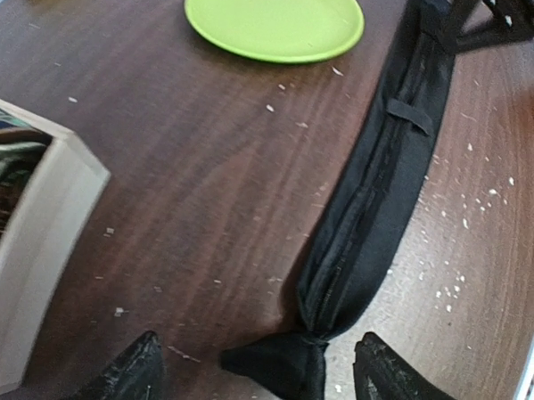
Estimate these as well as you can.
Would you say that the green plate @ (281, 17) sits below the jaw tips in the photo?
No
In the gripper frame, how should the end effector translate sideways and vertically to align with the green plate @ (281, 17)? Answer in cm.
Right: 1.8 cm, up: 13.3 cm
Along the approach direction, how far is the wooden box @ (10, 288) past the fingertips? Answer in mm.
Approximately 17 mm
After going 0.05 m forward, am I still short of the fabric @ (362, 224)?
Yes
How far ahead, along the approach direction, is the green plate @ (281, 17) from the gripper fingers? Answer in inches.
Approximately 8.3 in
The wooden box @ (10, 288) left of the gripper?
Yes
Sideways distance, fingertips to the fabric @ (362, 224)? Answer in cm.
Right: 6.2 cm
